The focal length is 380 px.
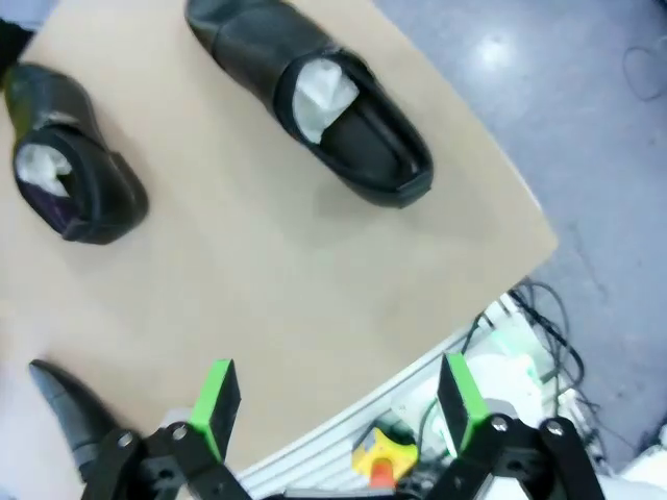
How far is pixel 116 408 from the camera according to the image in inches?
16.73

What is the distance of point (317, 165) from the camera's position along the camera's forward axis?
336mm

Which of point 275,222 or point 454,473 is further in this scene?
point 275,222

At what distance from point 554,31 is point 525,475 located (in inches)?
58.62

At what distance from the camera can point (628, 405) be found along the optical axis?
1392 millimetres

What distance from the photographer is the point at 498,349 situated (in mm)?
509

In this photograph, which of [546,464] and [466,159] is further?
[466,159]

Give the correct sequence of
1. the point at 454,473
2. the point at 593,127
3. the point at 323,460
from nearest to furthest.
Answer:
1. the point at 454,473
2. the point at 323,460
3. the point at 593,127

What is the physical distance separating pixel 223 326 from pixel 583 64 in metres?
1.46

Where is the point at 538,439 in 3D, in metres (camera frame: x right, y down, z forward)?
(0.056, 0.050, 0.085)

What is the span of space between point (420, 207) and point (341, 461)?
48.0 cm

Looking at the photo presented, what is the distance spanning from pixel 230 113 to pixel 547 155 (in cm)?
120.1

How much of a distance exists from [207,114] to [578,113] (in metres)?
1.32

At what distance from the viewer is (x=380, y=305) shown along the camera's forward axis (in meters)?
0.37

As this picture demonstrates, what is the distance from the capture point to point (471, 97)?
1.13 m

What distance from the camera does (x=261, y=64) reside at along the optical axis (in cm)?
24.6

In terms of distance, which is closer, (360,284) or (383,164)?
(383,164)

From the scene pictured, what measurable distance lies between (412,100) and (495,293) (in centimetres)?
20.5

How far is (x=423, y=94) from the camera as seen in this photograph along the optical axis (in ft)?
1.03

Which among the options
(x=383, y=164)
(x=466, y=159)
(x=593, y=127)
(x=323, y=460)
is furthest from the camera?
(x=593, y=127)

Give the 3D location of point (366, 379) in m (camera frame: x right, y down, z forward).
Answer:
(0.036, 0.130, 0.392)

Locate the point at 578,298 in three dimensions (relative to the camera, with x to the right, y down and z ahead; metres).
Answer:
(0.970, 0.161, 1.272)

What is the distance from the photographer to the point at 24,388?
43.4cm
